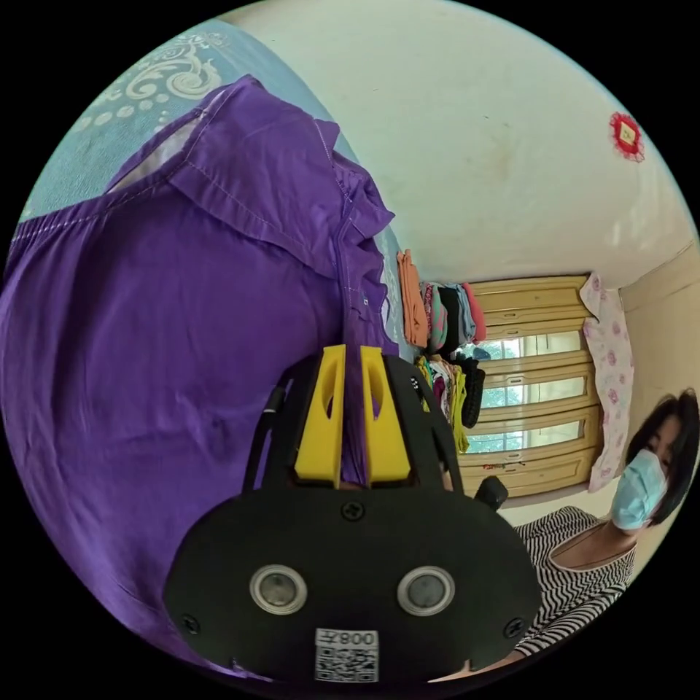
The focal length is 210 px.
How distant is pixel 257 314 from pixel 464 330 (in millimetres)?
1431

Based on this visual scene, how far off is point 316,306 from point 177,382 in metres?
0.194

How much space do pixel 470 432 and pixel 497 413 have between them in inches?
13.36

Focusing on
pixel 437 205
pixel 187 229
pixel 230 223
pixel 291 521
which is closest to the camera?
pixel 291 521

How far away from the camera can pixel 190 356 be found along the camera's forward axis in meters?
0.132

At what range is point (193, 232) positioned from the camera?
0.415ft

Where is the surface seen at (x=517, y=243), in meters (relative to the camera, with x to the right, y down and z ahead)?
(1.151, -0.785, 1.013)

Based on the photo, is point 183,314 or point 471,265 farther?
point 471,265

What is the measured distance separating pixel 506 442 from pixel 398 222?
2154 millimetres

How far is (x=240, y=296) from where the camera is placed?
17.5 centimetres

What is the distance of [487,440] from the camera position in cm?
170.3

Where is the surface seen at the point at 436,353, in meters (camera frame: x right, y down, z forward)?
(0.607, -0.024, 1.394)

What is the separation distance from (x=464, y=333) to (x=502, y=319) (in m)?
0.682

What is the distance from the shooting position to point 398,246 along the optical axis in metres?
1.120

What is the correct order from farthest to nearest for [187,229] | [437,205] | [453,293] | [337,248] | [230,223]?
[453,293] → [437,205] → [337,248] → [230,223] → [187,229]

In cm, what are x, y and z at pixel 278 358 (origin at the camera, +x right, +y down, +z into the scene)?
(-7.7, 0.2, 21.1)

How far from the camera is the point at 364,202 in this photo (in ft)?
1.125

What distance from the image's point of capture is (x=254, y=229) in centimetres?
18.2

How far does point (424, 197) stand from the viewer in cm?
76.0

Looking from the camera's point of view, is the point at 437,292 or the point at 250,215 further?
the point at 437,292

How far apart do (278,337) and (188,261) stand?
0.118m

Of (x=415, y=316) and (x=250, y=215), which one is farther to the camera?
(x=415, y=316)

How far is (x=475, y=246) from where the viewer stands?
1141 mm
